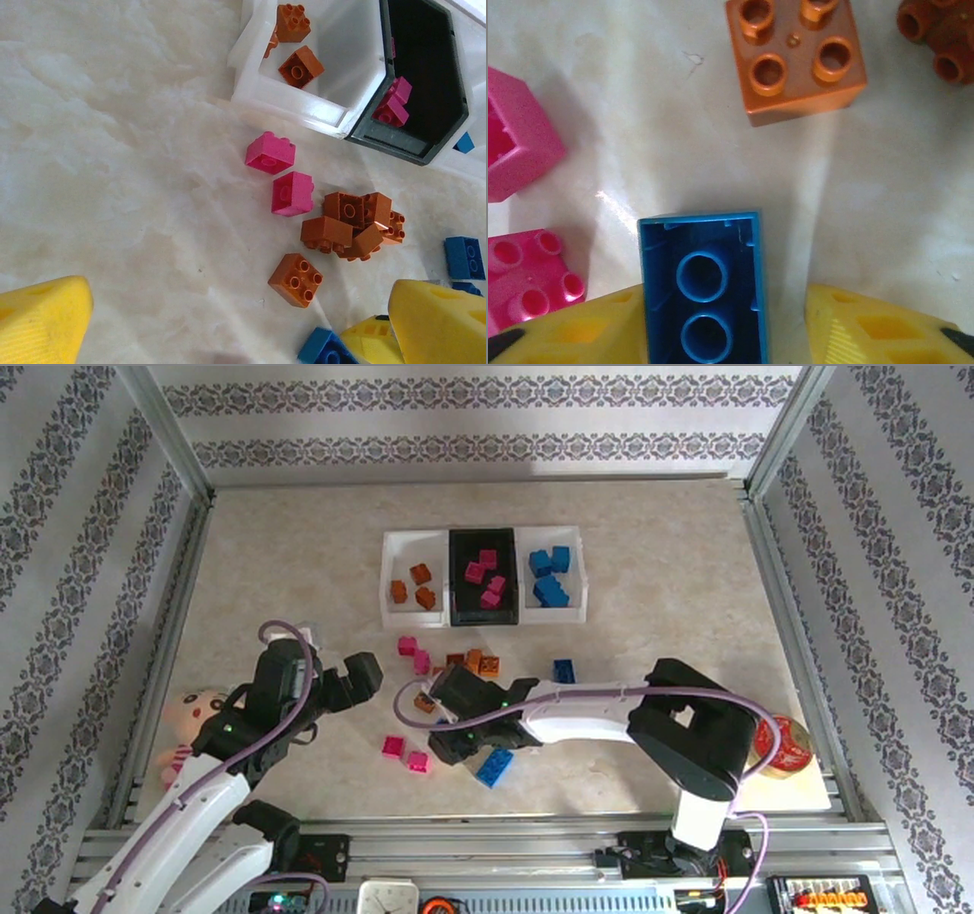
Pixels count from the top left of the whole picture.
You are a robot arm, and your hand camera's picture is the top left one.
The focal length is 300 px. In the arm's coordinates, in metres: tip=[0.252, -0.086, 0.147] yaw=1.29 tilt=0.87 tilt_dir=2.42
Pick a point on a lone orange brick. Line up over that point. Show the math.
Lone orange brick: at (294, 279)
Going straight down, the gripper lands at: (152, 285)
Offset right in the picture ≈ 0.106 m
Offset up in the picture ≈ 0.005 m
Picture right, in the arm's axes = (cos(yaw), sin(yaw)) = (cos(1.29), sin(1.29)) = (0.277, 0.961)
Picture up, in the arm's axes = (-sin(yaw), cos(yaw)) = (-0.961, 0.277)
Move = offset right × picture right + offset up × picture up = 0.106 × (0.277, 0.961) + 0.005 × (-0.961, 0.277) = (0.025, 0.103) m
Target = tip + move = (0.252, -0.086) + (0.025, 0.103) = (0.277, 0.017) m
Length of the move = √(0.025² + 0.103²) = 0.106 m
Lined up already (within 0.02 m)? 0.106 ≥ 0.02, so no
